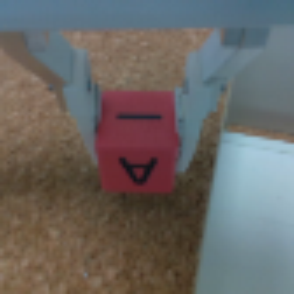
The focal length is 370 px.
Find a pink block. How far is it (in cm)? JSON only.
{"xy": [138, 141], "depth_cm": 17.8}
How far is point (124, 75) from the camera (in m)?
0.257
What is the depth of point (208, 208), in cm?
19.9
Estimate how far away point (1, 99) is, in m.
0.243
